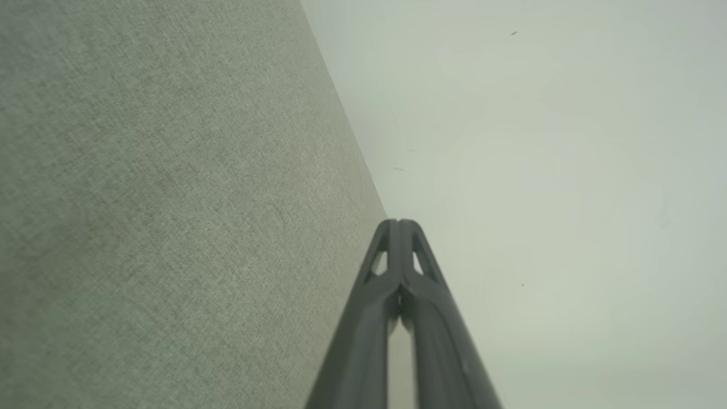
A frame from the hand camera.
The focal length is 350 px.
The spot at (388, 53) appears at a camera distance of 492 millimetres.
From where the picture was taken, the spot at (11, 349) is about 109 millimetres away.
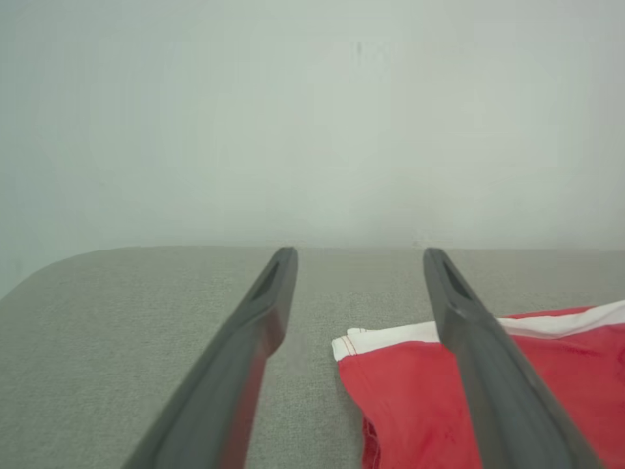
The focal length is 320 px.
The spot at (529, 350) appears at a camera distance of 244 millimetres.
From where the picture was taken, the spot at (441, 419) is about 200 millimetres away.
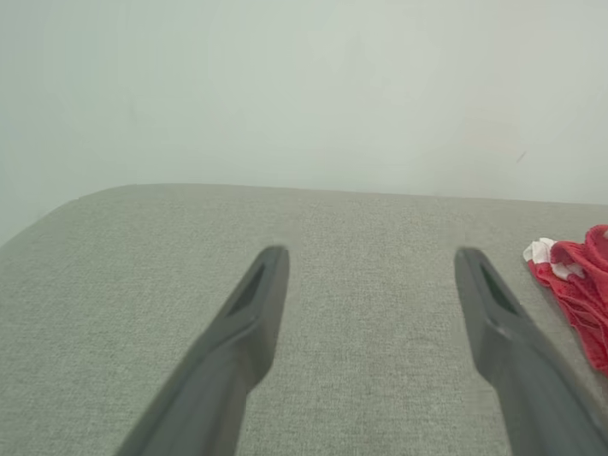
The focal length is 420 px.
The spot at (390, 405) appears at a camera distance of 216 millimetres.
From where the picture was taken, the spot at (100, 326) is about 285 millimetres away.
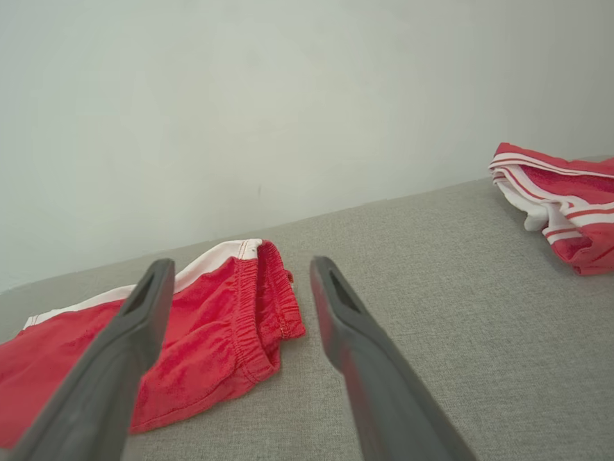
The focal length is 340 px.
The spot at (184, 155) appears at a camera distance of 617 millimetres.
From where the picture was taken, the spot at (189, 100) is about 580 millimetres away.
